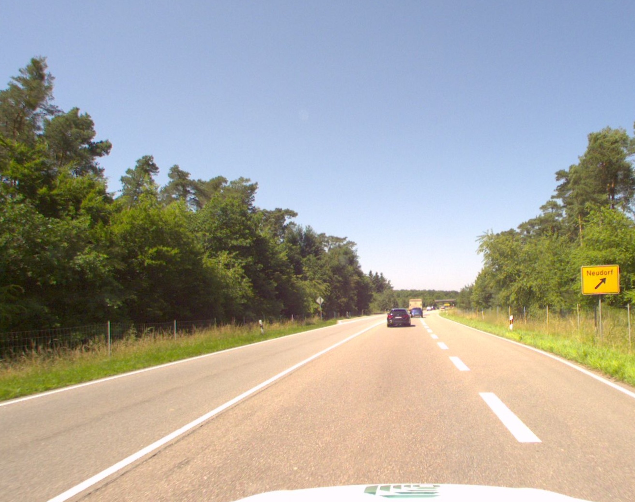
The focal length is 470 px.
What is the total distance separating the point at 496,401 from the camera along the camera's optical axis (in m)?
6.79

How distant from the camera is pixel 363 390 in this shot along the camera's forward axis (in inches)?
326

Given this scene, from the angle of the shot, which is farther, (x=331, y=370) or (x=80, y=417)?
(x=331, y=370)

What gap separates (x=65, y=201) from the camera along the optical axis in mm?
30044

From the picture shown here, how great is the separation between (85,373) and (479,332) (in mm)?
19904

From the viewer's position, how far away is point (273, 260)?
177 feet

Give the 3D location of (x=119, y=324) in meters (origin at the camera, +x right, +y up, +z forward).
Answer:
(-9.37, -3.68, 24.65)

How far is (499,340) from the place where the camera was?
18.5m

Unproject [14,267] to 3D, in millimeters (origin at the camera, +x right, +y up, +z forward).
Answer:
(-12626, -880, 22725)

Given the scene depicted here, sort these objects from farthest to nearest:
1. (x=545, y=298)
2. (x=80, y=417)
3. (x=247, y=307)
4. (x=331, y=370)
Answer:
(x=247, y=307)
(x=545, y=298)
(x=331, y=370)
(x=80, y=417)

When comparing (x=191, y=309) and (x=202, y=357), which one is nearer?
(x=202, y=357)

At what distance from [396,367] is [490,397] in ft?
13.5

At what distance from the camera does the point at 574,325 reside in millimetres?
19394

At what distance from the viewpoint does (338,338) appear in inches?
928

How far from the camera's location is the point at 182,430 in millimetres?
6099

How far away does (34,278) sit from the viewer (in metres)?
25.9

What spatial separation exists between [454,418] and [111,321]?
72.1 feet

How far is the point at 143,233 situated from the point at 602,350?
2465 centimetres

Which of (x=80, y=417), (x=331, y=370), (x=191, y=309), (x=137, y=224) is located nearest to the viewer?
(x=80, y=417)

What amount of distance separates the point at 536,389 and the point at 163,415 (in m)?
6.07

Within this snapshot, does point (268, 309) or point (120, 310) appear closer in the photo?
point (120, 310)

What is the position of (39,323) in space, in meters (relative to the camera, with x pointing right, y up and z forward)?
(-11.93, -3.33, 22.90)

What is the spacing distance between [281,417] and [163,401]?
265 centimetres
